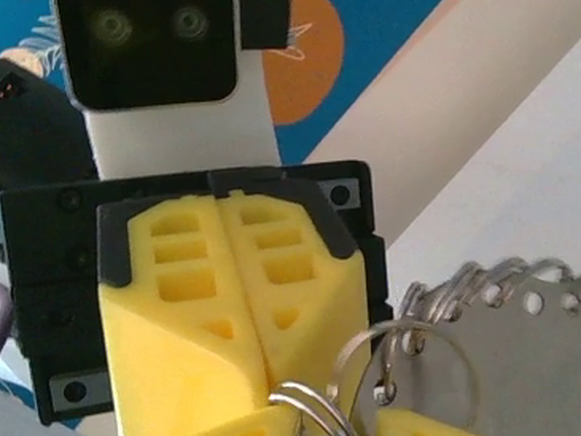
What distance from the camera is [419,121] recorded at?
0.748 metres

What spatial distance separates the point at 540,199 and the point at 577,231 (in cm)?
6.8

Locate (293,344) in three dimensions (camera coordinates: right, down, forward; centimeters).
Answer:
(0.1, 2.0, 10.0)

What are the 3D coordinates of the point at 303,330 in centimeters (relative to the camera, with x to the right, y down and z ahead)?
(0.2, 1.8, 10.2)

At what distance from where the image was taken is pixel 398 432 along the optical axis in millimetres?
80

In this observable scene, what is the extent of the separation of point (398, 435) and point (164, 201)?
82 mm

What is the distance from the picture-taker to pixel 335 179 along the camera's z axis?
185 mm

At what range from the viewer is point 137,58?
6.17 inches

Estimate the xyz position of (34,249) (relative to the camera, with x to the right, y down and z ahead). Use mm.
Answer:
(-63, 8, 157)

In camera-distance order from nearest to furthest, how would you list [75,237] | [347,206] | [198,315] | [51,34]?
1. [198,315]
2. [75,237]
3. [347,206]
4. [51,34]

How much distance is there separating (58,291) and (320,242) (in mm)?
75

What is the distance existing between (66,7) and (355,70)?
0.597 m

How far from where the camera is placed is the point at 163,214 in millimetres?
136

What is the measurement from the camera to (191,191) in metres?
0.163

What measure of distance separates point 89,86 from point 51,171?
79 mm

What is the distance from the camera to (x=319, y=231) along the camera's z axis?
13.0 centimetres

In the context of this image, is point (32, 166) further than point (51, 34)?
No

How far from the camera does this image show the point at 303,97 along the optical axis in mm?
724

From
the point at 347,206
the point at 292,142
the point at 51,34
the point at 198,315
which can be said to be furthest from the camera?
the point at 292,142

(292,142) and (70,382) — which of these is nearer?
(70,382)

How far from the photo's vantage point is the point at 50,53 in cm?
68.2

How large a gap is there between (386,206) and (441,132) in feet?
0.375
